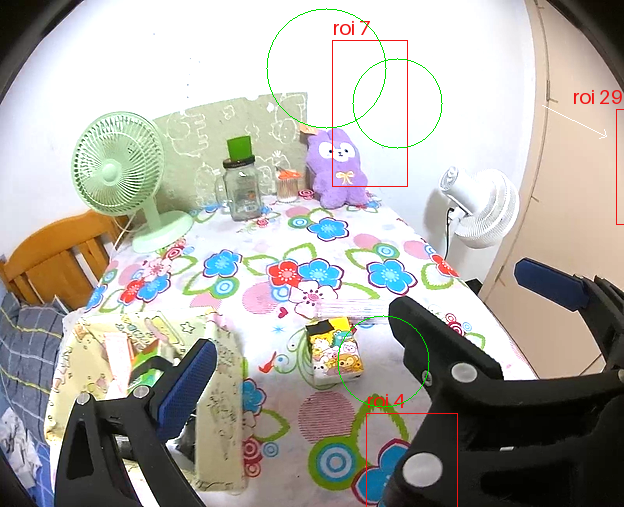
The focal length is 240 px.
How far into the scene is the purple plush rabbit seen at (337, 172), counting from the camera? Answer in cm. 52.4
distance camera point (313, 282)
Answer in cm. 36.3
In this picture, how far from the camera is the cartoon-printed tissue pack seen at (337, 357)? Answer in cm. 23.9
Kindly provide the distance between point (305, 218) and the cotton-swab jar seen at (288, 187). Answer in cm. 11.3
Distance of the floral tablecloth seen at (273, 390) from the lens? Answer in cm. 23.4
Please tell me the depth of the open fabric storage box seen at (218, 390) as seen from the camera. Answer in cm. 16.2
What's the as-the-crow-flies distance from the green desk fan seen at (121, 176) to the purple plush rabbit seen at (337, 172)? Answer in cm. 46.3
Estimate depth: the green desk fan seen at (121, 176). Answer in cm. 30.0
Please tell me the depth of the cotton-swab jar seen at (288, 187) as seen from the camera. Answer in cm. 56.7
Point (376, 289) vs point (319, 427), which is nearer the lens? point (319, 427)
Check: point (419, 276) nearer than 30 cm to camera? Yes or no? No.
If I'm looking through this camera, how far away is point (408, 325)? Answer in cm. 7.9
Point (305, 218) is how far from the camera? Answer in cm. 51.9
